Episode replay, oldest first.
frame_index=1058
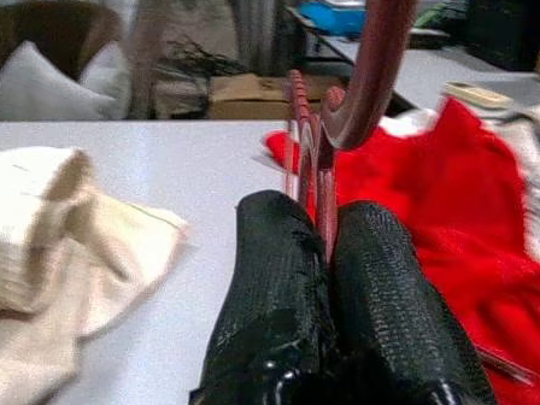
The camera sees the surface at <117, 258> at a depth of 37 cm.
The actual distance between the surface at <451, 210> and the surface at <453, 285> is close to 8 cm.
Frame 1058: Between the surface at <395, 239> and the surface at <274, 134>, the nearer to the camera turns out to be the surface at <395, 239>.
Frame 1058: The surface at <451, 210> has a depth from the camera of 38 cm.
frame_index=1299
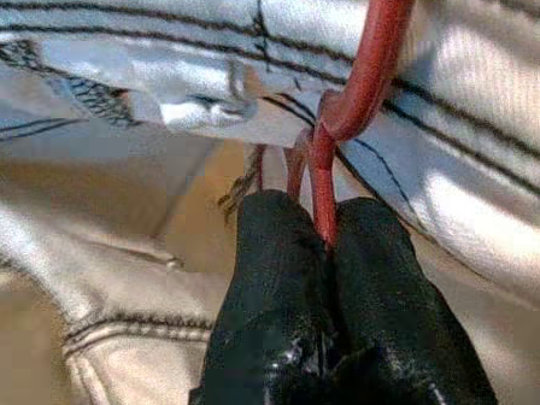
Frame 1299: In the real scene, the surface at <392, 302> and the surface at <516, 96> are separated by 3 cm, point to point.
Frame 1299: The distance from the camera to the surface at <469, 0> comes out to 6 cm.
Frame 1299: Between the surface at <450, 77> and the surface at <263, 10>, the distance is 3 cm.
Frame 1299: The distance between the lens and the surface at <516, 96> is 7 cm.
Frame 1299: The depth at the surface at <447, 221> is 10 cm.
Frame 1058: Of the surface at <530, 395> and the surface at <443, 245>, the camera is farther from the surface at <443, 245>.
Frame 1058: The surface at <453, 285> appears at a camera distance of 33 cm.
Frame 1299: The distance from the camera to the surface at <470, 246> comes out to 10 cm.
